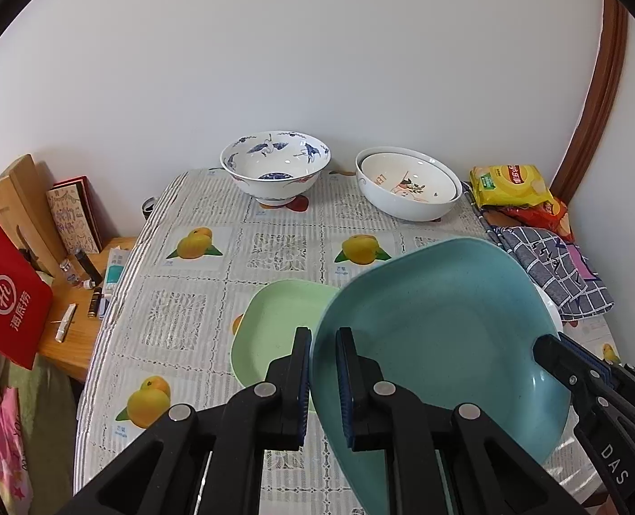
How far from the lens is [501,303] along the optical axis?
5.58 inches

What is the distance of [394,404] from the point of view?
0.069 metres

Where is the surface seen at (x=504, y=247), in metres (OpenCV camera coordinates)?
(0.335, -0.020, 0.415)

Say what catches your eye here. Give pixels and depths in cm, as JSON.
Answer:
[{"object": "green plate", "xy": [277, 322], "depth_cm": 30.6}, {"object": "blue plate", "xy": [439, 335], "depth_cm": 13.7}]

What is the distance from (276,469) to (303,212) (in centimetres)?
37.2

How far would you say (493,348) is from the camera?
5.33 inches

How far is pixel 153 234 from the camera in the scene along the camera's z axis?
40.1 cm

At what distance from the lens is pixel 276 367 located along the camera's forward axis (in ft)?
0.305

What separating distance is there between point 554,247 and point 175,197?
0.730m

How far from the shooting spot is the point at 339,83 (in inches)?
17.33

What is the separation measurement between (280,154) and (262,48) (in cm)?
21.5

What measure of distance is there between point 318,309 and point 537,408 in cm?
25.0

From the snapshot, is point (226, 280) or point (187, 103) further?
point (187, 103)

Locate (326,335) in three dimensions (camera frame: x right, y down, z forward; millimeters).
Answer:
(4, 34, 118)

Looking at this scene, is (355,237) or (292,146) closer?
(355,237)

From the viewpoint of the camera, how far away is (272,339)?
29.3 centimetres

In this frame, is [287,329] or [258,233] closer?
[287,329]

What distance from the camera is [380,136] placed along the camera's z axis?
1.700 feet
